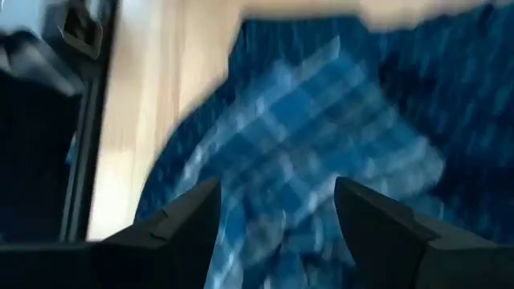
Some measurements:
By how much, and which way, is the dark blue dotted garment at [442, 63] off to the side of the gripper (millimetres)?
113 mm to the right

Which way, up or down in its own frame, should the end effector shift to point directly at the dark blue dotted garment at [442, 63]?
Up

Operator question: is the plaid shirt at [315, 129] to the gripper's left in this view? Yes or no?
No

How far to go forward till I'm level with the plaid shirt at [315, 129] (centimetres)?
8.5 cm

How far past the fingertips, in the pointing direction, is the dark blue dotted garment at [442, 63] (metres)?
0.081 m

